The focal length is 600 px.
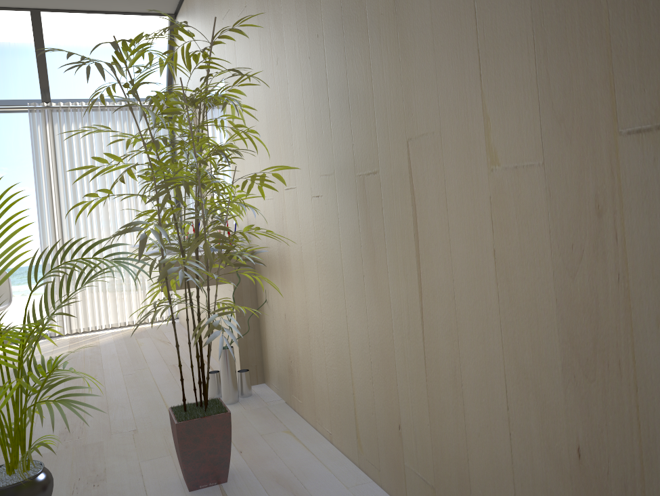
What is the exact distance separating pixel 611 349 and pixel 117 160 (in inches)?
66.0

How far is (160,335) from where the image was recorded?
5168 mm

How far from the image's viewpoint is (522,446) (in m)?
1.41

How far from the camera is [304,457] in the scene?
246 centimetres

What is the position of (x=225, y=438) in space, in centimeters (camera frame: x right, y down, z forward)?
(-38, 70, 226)

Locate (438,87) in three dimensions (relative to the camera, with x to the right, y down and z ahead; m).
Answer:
(0.28, -0.42, 1.55)

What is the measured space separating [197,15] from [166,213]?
104 inches

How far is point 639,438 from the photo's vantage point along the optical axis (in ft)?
3.62

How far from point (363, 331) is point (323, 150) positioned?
0.71 meters

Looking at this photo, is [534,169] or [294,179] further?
[294,179]

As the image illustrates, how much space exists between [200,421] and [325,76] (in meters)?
1.35

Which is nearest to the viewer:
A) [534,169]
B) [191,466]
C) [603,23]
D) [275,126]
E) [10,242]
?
[603,23]

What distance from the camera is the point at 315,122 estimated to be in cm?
237

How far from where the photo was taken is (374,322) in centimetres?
207

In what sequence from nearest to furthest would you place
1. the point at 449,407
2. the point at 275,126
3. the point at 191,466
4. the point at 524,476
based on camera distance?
the point at 524,476
the point at 449,407
the point at 191,466
the point at 275,126

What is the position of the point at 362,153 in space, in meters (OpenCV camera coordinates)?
(0.11, -0.32, 2.01)

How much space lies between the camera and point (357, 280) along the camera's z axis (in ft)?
7.09

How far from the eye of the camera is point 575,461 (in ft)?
4.13

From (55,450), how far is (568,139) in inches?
101

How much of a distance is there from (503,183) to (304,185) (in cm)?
131

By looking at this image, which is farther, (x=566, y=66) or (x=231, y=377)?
(x=231, y=377)

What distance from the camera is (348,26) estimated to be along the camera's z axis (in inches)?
78.8

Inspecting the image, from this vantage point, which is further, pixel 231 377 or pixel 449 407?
pixel 231 377
